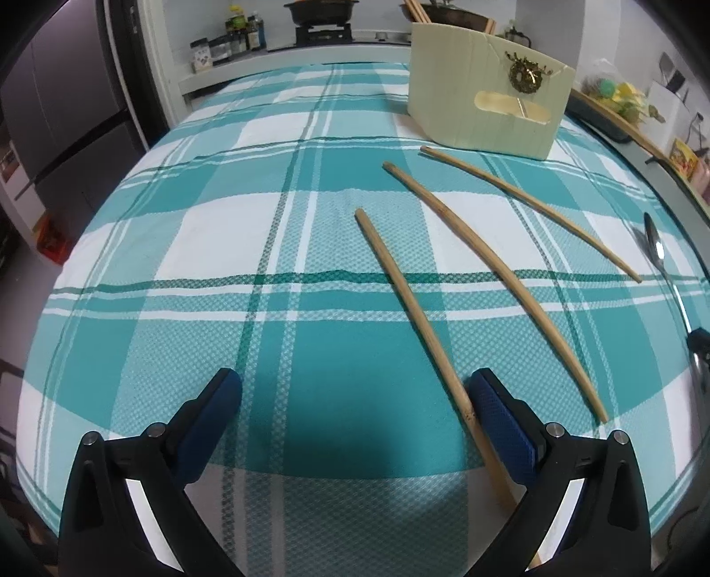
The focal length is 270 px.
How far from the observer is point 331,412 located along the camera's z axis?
0.102 meters

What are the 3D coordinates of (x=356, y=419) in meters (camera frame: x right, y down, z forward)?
(0.001, 0.049, 0.100)

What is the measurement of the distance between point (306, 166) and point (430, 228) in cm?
11.5

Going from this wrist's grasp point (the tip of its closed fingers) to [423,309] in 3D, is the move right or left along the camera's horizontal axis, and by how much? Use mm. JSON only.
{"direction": "right", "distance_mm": 34}

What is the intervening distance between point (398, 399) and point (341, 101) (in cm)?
36.5

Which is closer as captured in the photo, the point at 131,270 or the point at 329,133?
the point at 131,270

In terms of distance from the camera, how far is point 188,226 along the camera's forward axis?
16.9 centimetres

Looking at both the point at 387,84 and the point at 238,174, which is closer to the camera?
the point at 238,174

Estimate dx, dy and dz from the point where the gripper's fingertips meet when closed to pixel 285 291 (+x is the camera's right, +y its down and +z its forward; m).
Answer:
(-0.034, -0.036, 0.005)

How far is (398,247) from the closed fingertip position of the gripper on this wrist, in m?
0.069

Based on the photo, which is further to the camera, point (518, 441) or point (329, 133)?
point (329, 133)

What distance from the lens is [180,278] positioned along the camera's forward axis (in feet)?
0.469

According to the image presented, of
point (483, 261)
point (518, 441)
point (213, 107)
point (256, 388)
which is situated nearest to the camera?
point (518, 441)

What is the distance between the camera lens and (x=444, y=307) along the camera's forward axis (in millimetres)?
128

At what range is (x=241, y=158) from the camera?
0.728 feet

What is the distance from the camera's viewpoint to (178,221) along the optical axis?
0.573 feet

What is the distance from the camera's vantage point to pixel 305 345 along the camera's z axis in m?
0.119

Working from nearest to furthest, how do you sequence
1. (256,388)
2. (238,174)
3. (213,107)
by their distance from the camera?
(256,388), (238,174), (213,107)

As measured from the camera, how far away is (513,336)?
0.382 ft

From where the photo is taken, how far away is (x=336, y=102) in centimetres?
30.4

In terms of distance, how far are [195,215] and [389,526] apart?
221 mm

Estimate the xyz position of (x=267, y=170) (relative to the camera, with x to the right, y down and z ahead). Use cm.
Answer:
(-7.1, -10.3, 20.4)

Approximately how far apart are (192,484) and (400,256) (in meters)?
0.153

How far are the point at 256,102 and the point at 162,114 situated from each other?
43.0 cm

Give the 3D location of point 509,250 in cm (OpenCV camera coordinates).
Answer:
(9.6, -2.6, 14.7)

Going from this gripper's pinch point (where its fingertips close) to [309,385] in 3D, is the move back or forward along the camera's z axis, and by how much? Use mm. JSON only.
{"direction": "back", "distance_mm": 22}

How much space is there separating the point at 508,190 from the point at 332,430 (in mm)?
208
